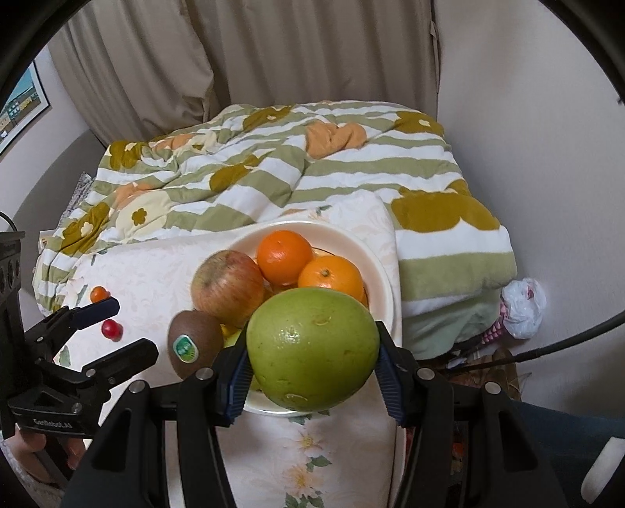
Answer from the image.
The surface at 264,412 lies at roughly 16.3 cm from the camera.
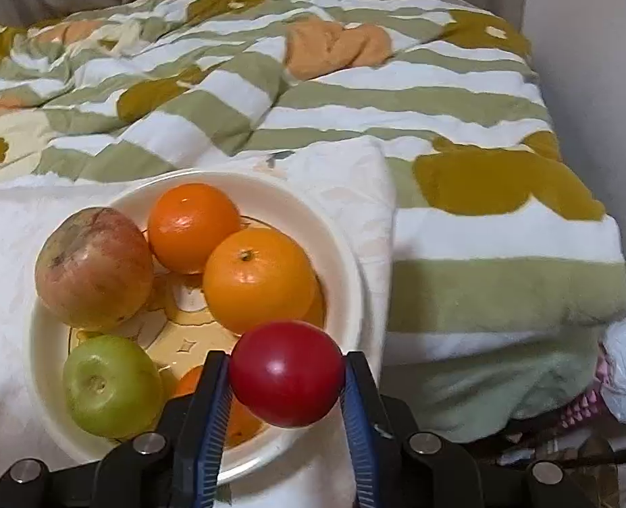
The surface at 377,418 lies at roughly 8.8 cm from the camera.
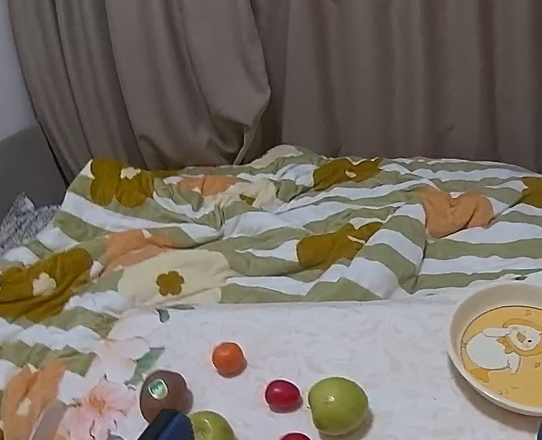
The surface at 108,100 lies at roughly 155.0 cm from the camera.
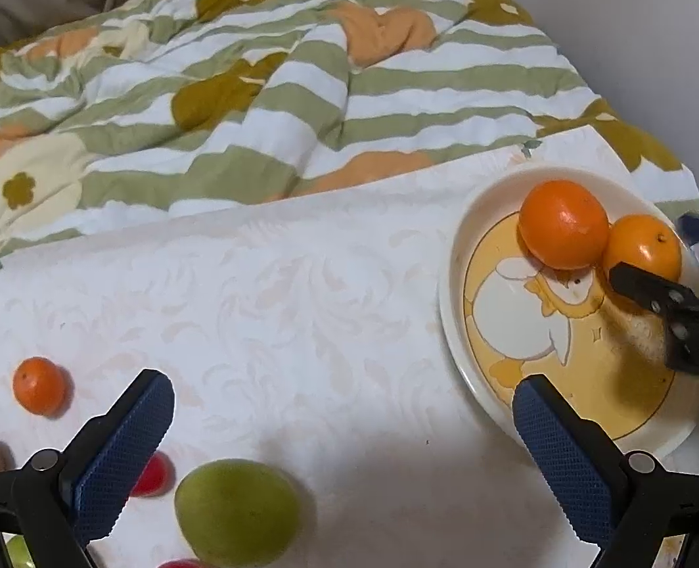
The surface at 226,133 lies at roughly 47.1 cm from the camera.
